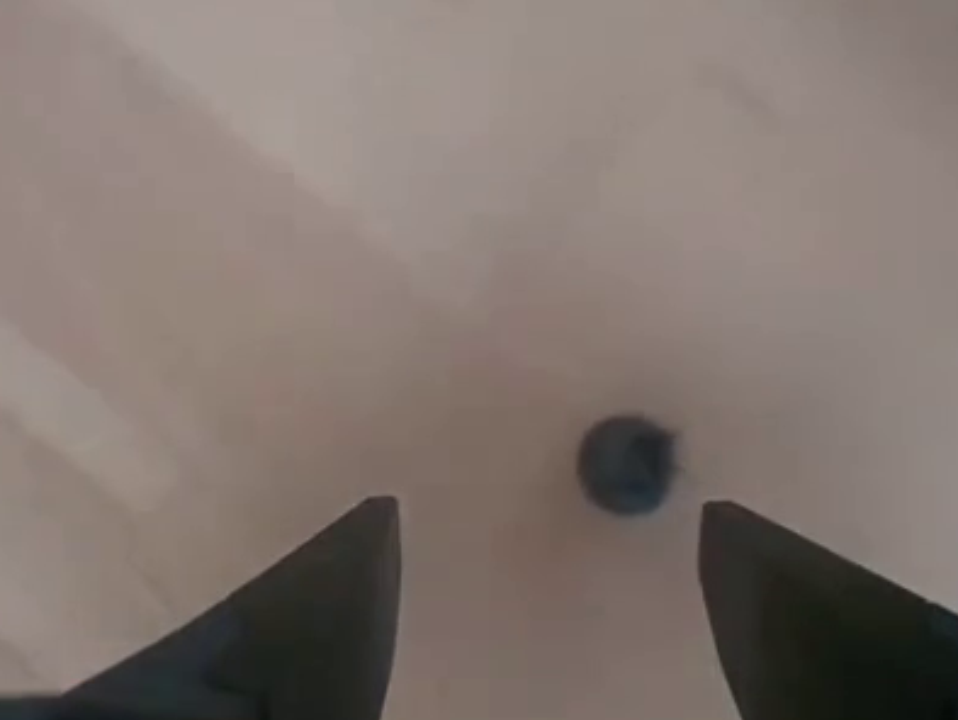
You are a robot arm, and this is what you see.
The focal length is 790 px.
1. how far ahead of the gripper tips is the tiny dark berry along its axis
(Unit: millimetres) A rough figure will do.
16
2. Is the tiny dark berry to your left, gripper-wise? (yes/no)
no
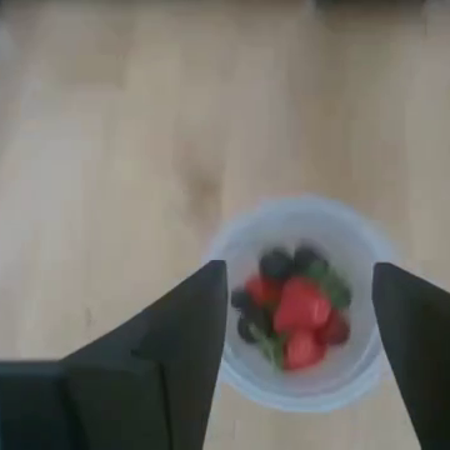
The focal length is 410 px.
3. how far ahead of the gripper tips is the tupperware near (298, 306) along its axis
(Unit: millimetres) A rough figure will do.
117
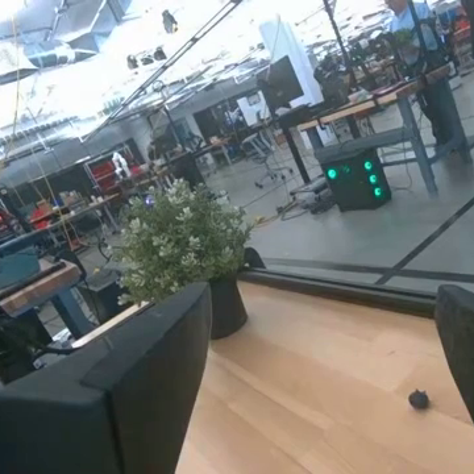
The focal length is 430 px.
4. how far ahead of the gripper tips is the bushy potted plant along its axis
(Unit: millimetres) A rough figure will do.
384
